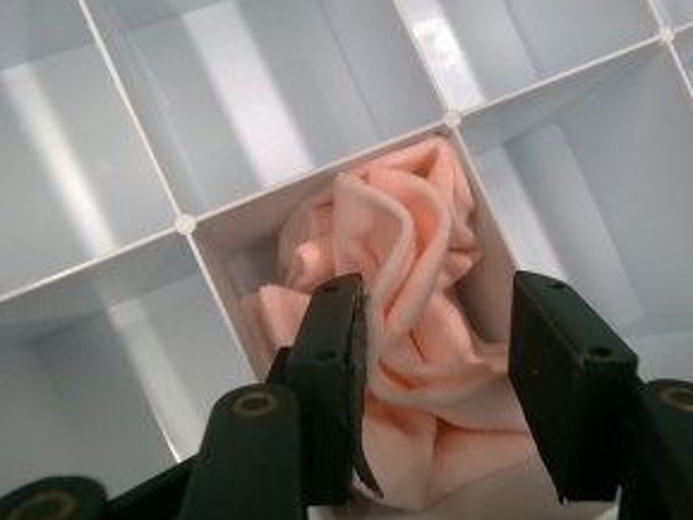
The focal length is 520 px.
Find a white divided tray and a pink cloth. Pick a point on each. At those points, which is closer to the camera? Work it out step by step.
White divided tray: pixel (85, 327), depth: about 14.4 cm
Pink cloth: pixel (382, 228), depth: about 10.8 cm
Depths: 10.8 < 14.4
Answer: pink cloth
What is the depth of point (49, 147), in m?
0.14
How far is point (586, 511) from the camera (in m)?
0.09
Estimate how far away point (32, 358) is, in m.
0.14
